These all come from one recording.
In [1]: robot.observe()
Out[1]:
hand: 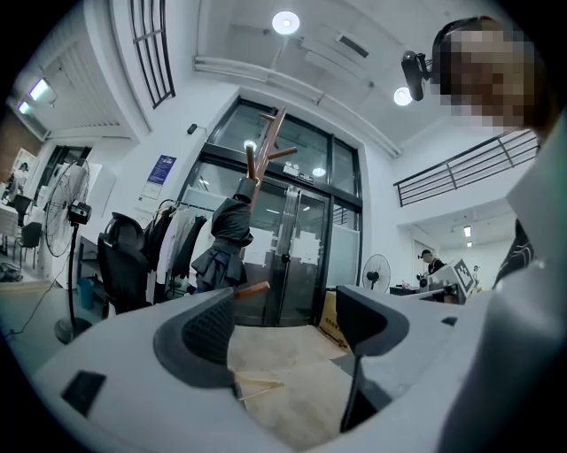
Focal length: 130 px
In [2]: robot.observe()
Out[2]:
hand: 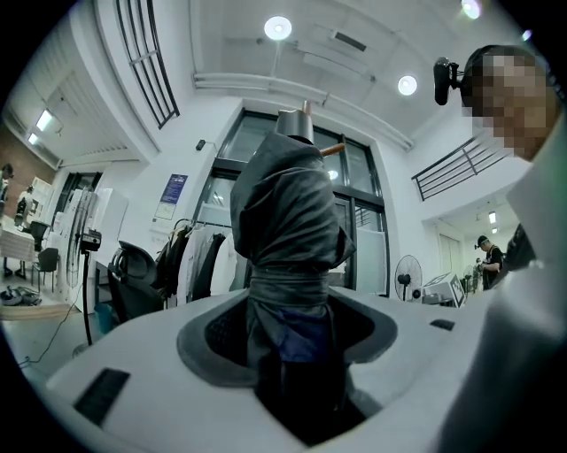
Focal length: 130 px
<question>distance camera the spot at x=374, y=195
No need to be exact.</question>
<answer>I'd estimate 2.5 m.</answer>
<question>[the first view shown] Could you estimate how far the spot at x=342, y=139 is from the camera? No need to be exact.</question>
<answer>That's 3.1 m.</answer>
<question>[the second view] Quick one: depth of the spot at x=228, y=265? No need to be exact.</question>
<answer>1.3 m or so.</answer>
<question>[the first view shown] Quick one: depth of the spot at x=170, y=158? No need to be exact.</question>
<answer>Somewhere near 1.4 m.</answer>
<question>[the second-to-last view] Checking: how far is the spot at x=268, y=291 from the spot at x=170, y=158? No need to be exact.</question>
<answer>Around 2.4 m, point to point.</answer>
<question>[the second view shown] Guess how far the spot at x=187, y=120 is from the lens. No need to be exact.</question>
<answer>The depth is 1.7 m.</answer>
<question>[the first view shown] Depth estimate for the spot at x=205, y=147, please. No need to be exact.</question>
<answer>I'd say 1.8 m.</answer>
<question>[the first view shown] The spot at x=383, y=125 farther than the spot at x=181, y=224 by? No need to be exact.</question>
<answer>Looks like 1.4 m.</answer>
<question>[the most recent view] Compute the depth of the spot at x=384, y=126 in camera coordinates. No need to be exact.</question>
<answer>Maybe 2.5 m.</answer>
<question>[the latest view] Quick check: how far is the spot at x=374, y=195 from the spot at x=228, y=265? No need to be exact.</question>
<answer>Looks like 2.9 m.</answer>
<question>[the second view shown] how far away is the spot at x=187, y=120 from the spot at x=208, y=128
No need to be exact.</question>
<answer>It comes to 0.6 m.</answer>
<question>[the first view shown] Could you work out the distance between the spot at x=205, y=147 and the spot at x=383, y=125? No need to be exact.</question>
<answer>Estimated: 4.3 m.</answer>
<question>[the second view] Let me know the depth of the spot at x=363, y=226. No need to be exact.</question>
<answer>It's roughly 2.4 m from the lens.</answer>
